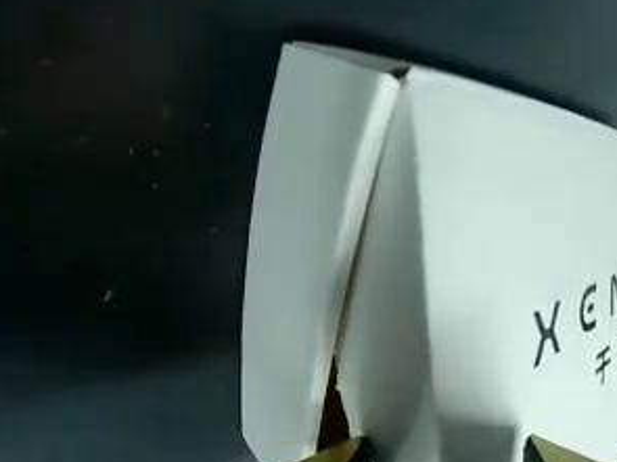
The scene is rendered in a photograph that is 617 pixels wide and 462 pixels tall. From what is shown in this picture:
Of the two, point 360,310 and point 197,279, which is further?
point 197,279

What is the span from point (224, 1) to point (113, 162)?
41 millimetres

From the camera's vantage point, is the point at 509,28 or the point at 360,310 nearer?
the point at 360,310

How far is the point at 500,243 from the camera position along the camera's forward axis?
0.307 ft

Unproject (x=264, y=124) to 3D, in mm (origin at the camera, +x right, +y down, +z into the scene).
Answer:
(-12, -26, 107)

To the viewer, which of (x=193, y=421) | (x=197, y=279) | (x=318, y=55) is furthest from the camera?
(x=193, y=421)

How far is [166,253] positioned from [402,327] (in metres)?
0.06

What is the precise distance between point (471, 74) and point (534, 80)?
3.9 centimetres

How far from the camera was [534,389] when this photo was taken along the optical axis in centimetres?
10.5

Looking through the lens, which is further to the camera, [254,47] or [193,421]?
[193,421]

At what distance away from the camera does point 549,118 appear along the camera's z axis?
10.5 cm

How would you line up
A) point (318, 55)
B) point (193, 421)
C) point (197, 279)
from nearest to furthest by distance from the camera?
point (318, 55), point (197, 279), point (193, 421)

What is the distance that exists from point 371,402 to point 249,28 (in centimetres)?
9.1

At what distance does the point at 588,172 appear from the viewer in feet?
0.40

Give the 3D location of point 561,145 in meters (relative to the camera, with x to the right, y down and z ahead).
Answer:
(0.070, -0.027, 0.109)

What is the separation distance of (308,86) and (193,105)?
2.6cm

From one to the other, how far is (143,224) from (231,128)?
0.03m

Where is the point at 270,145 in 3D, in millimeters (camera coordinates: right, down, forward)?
(-10, -21, 106)

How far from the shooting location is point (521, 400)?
0.10 m

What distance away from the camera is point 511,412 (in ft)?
0.32

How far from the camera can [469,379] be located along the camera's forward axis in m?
0.09

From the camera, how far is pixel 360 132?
82mm

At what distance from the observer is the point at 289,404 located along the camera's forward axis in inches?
4.55
